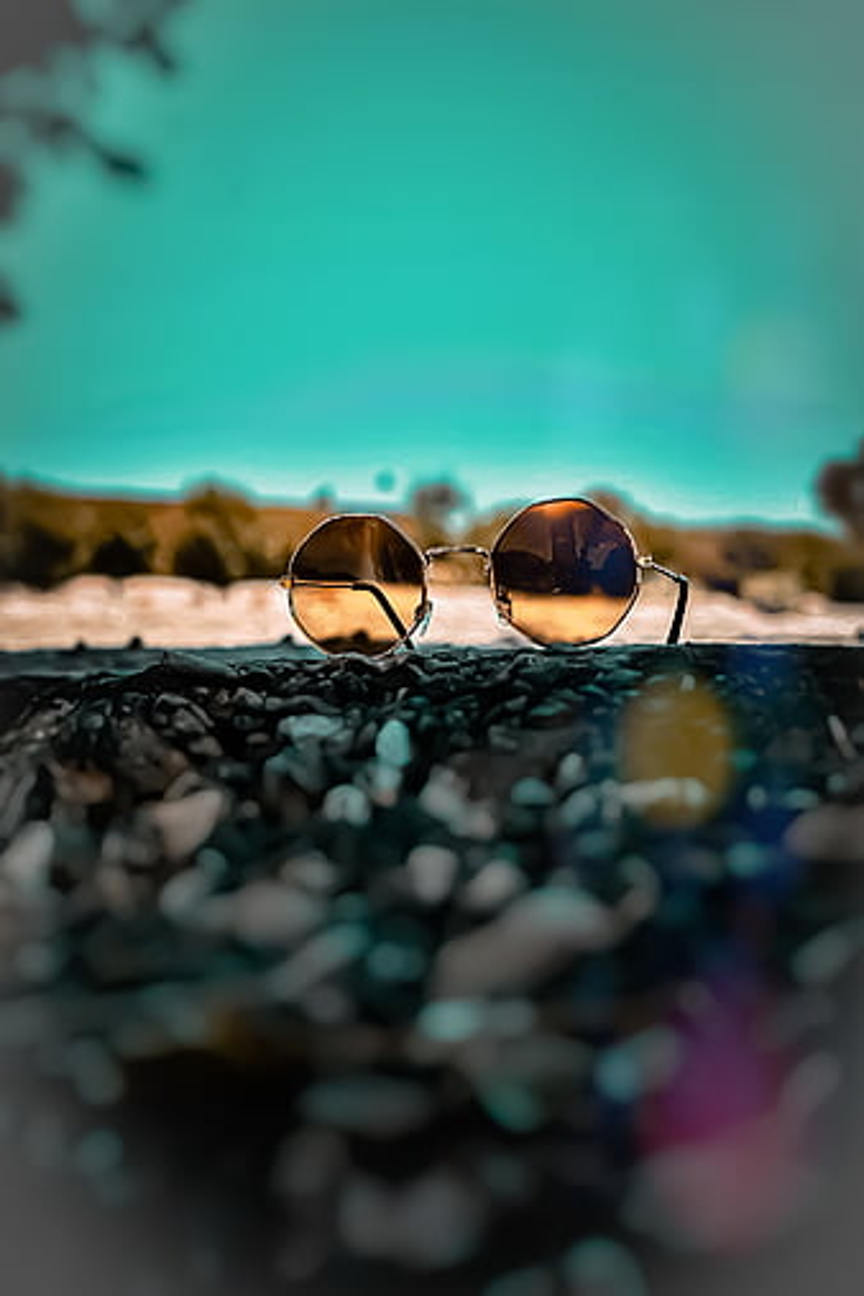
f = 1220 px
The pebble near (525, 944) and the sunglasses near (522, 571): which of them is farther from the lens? Probably the sunglasses.
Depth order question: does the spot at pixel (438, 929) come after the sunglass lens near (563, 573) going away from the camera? No.
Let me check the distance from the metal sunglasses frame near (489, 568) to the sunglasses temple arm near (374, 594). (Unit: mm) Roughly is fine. approx 42 mm
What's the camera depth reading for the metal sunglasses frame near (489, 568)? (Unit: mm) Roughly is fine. Somewhere near 430 mm.
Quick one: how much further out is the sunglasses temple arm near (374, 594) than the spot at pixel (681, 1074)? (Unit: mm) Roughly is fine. by 199 mm
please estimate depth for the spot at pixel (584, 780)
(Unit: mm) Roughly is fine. The camera is 303 mm from the spot at pixel (584, 780).
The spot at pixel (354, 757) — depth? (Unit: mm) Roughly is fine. Its depth is about 314 mm.
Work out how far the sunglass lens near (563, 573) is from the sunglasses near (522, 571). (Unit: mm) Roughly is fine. Roughly 15 mm in a straight line.
